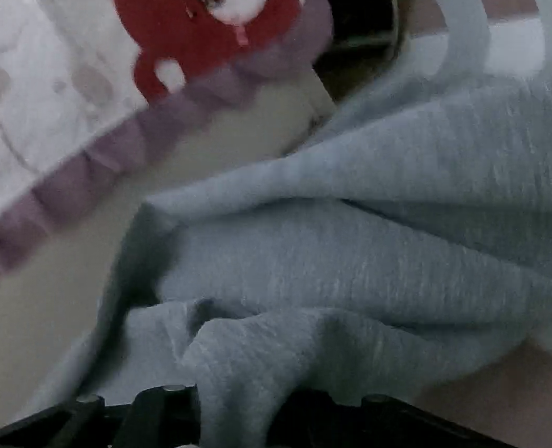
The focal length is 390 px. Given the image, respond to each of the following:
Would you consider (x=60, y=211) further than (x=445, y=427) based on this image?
Yes

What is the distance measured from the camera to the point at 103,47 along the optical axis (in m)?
0.32

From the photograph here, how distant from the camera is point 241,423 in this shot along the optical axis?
8.9 centimetres

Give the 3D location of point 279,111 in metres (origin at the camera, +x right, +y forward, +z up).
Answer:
(0.005, 0.435, 0.129)

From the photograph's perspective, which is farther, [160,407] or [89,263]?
[89,263]

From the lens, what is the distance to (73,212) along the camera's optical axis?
33.9cm

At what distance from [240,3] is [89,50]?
156 millimetres

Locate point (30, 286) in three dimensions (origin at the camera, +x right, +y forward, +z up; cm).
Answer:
(-24.9, 33.9, -5.7)

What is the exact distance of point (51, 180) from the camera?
1.045 ft

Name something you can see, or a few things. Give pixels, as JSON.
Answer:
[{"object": "checked sheet", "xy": [518, 391]}, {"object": "grey garment", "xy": [397, 243]}]

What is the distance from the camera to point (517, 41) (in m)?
0.32

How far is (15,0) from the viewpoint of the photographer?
27.0 cm

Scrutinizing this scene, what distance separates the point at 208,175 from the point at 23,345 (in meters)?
0.28

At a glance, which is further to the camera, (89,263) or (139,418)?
(89,263)

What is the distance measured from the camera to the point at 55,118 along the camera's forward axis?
31.2cm

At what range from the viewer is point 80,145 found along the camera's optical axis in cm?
32.7

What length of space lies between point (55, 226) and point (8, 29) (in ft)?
0.67

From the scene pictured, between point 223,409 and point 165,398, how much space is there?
15mm
